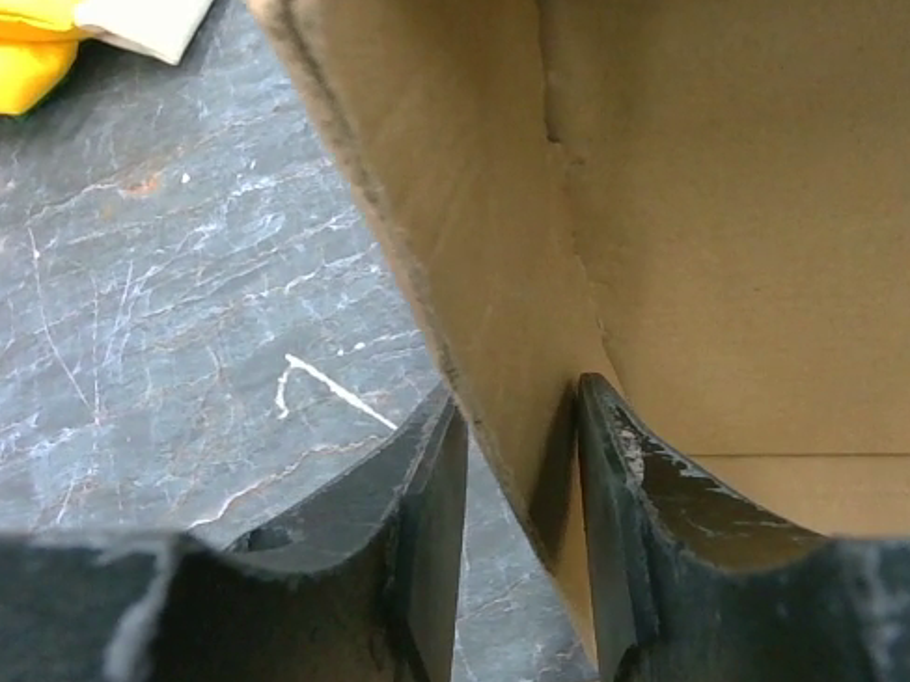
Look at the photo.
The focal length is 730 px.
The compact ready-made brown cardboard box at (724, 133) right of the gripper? yes
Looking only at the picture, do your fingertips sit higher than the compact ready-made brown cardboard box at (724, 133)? no
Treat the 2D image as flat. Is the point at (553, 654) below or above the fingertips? below
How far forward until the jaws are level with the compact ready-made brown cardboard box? 31 mm
